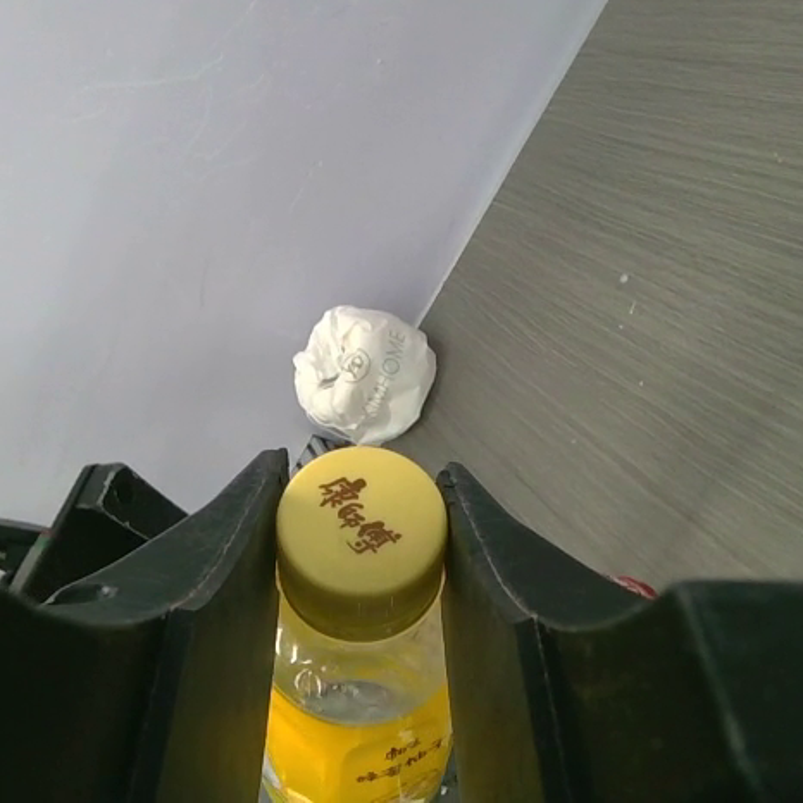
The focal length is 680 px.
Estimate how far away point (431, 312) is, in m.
0.760
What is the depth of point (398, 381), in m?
0.687
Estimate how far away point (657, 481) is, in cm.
48.9
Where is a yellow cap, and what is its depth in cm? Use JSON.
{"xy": [362, 526], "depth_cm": 12.3}
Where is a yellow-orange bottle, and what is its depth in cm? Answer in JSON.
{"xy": [359, 712], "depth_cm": 14.7}
